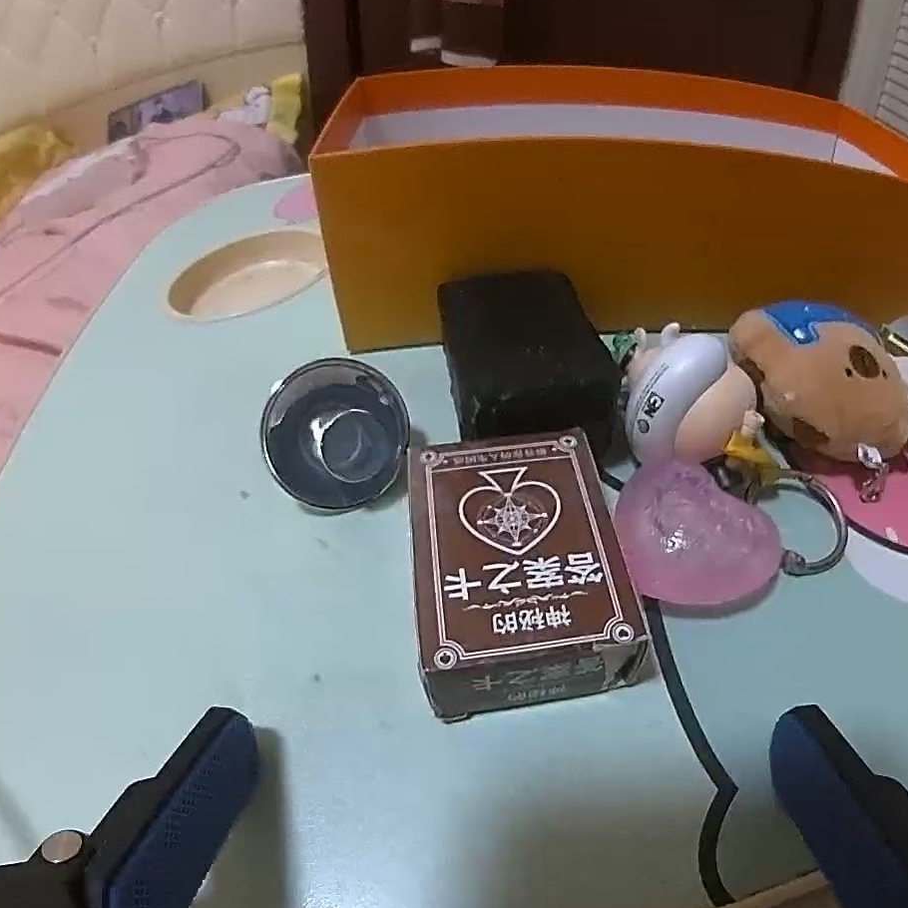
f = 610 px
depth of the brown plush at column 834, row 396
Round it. The depth is 14 centimetres.
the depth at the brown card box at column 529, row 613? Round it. Roughly 10 centimetres.
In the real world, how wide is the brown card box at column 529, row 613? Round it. The brown card box at column 529, row 613: about 4 centimetres.
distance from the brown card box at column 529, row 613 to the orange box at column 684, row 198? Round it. Looks like 13 centimetres.
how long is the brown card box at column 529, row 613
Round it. 5 centimetres or so.
